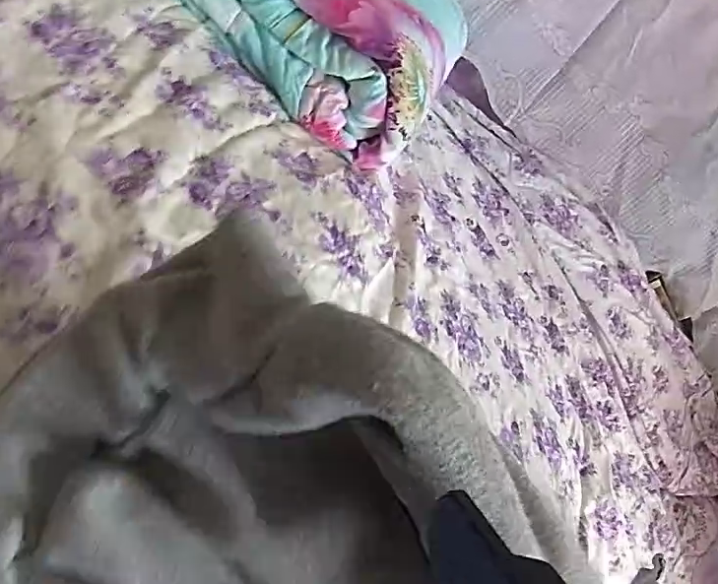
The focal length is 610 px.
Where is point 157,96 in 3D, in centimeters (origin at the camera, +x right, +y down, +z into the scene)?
(-13.3, -13.8, 38.7)

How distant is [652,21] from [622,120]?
0.534 ft

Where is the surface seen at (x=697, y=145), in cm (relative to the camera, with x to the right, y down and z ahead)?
(53.6, -22.5, 81.3)

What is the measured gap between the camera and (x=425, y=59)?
21.85 inches

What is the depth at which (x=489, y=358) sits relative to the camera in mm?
594

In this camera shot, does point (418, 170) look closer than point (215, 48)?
No

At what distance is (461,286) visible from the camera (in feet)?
2.03

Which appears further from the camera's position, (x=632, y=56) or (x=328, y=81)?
(x=632, y=56)

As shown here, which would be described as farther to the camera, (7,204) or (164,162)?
(164,162)

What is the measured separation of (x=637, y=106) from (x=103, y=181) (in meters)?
0.80

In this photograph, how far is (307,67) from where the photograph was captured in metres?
0.50

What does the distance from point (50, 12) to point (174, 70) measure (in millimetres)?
103

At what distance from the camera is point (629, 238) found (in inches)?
35.76

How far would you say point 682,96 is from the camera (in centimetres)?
79.3

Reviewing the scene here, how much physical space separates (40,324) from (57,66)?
18.8 cm

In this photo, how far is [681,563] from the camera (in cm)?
83.1

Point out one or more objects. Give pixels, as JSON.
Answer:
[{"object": "grey fleece pants", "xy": [253, 577]}]

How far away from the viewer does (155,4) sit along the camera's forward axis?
0.44 metres
